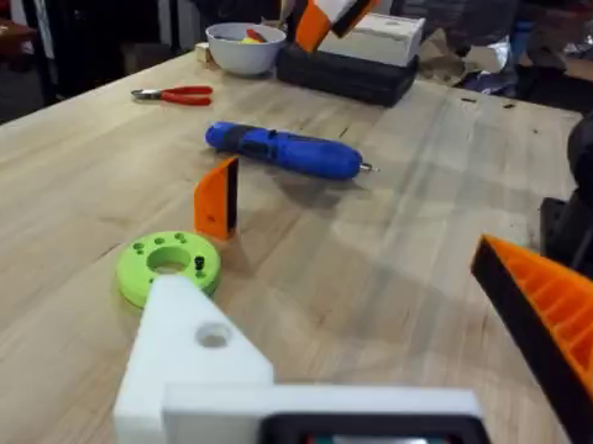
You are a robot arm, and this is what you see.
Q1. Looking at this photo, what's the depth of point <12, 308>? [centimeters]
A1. 35.0

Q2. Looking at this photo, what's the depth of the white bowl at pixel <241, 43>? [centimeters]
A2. 78.9

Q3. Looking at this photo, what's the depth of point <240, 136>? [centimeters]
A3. 57.7

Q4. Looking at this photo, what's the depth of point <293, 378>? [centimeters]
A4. 32.9

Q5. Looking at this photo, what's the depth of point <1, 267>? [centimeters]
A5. 38.6

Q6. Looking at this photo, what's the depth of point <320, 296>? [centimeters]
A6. 40.0

